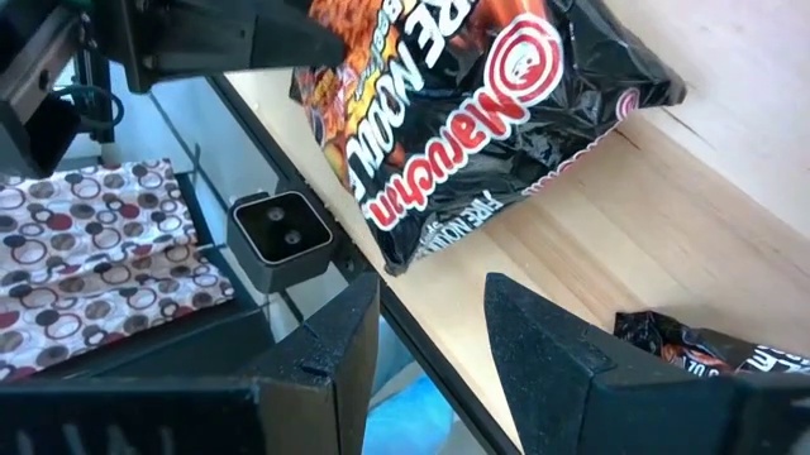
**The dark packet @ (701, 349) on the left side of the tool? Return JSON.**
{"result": false}

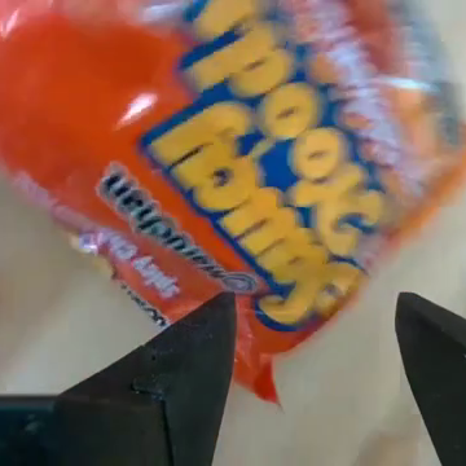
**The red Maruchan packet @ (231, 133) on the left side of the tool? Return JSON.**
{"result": true}

